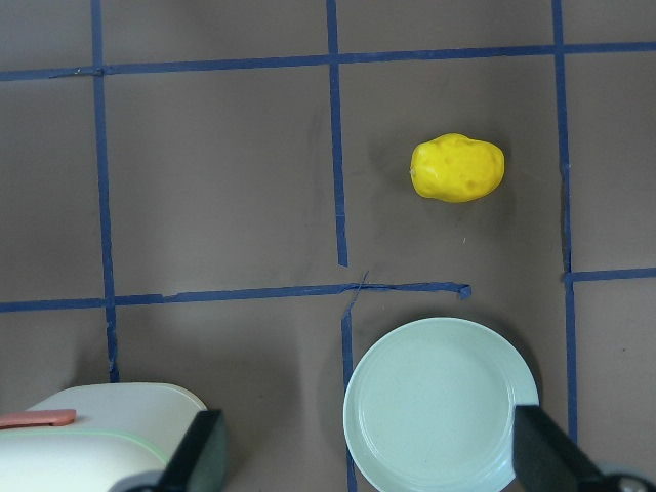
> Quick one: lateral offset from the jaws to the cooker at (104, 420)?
18.6cm left
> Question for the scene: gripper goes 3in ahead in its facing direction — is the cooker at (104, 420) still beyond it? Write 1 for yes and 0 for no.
1
